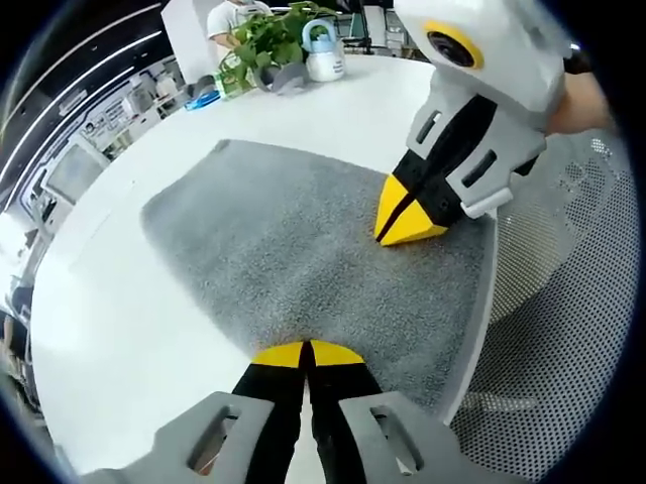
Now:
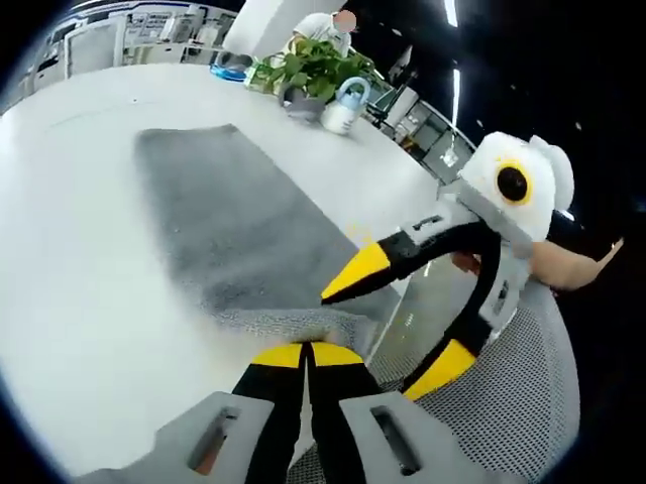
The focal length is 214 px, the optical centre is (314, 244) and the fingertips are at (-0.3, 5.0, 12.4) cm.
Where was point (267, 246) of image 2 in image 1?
[309, 241]
